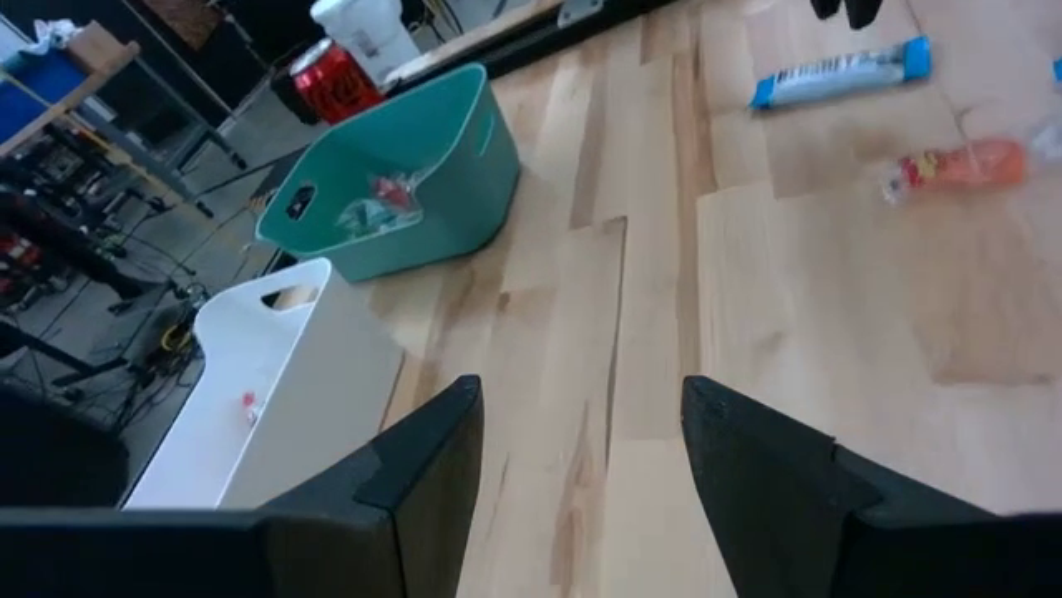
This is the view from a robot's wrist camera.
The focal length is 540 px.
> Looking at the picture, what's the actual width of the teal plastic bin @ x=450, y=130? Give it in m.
0.209 m
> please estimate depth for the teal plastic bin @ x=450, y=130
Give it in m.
0.464 m
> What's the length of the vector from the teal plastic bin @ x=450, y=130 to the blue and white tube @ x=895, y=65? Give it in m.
0.322 m
